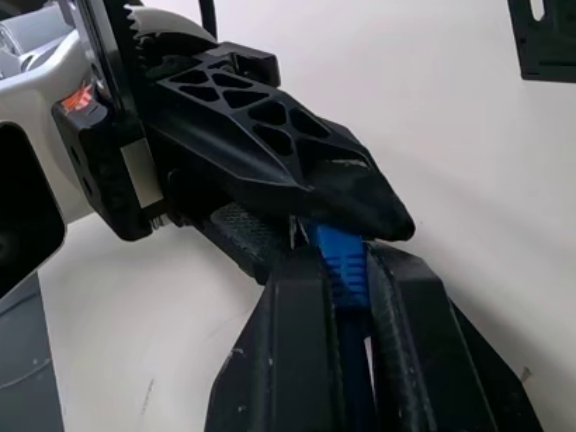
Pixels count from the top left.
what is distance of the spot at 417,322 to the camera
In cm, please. The range from the camera to the spot at 417,322 is 6.9 centimetres.
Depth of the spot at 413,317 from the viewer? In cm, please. From where the picture was taken, the spot at 413,317 is about 7.0 centimetres away.
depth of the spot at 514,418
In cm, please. The spot at 514,418 appears at a camera distance of 6.3 centimetres.
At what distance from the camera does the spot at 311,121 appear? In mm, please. The camera sees the spot at 311,121 at a depth of 115 millimetres.
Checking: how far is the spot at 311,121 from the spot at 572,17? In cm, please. The actual distance between the spot at 311,121 and the spot at 572,17 is close to 17.1 centimetres.
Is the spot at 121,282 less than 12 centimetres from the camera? No
